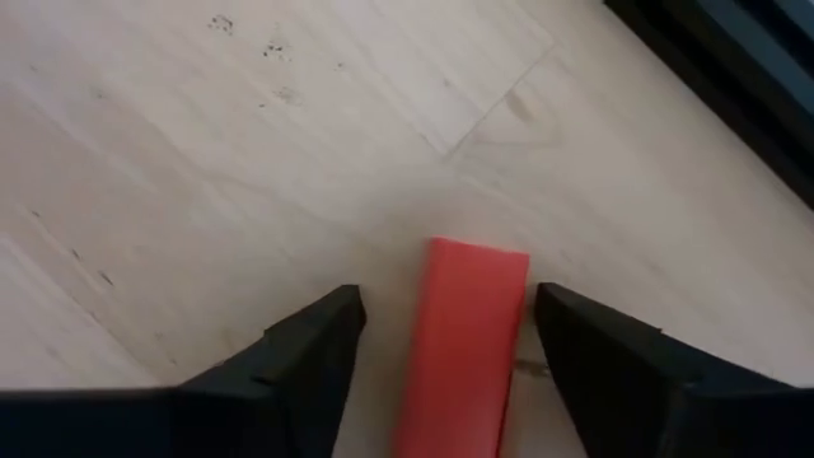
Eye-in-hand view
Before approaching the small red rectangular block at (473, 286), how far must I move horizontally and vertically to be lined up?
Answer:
4 mm to the right; 11 mm up
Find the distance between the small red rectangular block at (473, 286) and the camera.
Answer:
93 mm
